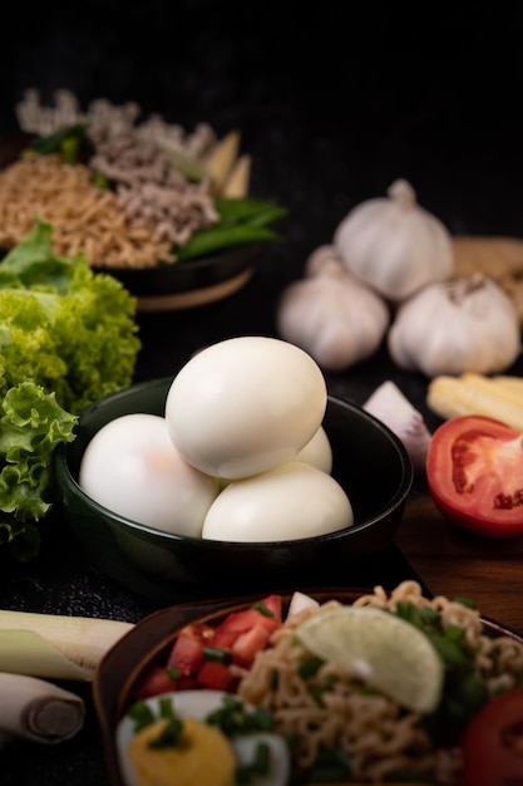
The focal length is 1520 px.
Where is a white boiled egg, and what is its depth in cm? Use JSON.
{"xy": [245, 406], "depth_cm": 51.1}
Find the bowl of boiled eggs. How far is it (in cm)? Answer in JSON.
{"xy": [231, 476], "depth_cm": 52.3}
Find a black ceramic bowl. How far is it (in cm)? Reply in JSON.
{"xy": [241, 563], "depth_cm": 49.7}
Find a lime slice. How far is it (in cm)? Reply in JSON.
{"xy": [378, 653], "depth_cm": 44.4}
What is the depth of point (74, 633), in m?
0.502
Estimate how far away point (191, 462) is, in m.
0.526
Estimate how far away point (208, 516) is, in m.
0.521
